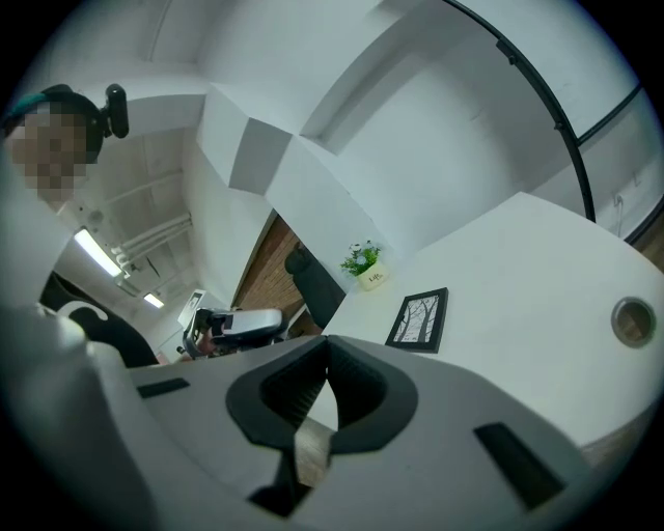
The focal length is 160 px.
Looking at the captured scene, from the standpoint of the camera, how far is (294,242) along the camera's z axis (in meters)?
1.235

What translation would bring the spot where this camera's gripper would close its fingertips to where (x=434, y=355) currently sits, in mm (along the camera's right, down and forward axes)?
(176, 101, 103)

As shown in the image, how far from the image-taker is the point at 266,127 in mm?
508

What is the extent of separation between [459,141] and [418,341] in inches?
28.83

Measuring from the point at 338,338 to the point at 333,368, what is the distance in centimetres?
2.2

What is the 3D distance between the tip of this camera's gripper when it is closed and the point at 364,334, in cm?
34.1

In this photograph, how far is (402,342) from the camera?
0.907 ft

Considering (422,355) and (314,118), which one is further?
(314,118)

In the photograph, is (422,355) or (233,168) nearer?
(422,355)

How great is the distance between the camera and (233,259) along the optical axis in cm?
173.2

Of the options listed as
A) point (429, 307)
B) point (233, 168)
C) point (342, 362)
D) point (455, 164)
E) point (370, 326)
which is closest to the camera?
point (342, 362)

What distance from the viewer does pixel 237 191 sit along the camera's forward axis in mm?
1084

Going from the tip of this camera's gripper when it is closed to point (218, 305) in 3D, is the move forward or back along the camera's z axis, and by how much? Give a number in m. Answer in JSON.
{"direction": "forward", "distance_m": 0.104}

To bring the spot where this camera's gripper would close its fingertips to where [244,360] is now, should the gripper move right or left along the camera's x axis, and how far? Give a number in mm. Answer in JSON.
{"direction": "left", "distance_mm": 38}

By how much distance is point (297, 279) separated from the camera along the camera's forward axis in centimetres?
123.8

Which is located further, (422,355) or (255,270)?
(255,270)

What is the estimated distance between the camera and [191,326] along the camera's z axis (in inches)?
6.62

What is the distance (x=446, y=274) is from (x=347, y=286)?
58.4 cm

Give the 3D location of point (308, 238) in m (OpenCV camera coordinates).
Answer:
(-0.127, -0.133, 0.838)

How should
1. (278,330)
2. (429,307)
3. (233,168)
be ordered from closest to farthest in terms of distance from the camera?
(278,330) → (429,307) → (233,168)

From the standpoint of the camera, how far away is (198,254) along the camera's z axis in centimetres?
270.7

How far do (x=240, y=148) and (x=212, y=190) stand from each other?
3.600 ft

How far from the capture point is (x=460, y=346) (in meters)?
0.186

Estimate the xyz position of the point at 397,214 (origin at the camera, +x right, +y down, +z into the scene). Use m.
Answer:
(0.322, -0.237, 0.717)

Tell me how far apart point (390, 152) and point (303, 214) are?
50.5 centimetres

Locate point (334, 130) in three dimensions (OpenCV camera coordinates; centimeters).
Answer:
(1.2, -65.3, 63.7)

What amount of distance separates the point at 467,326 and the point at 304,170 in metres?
0.763
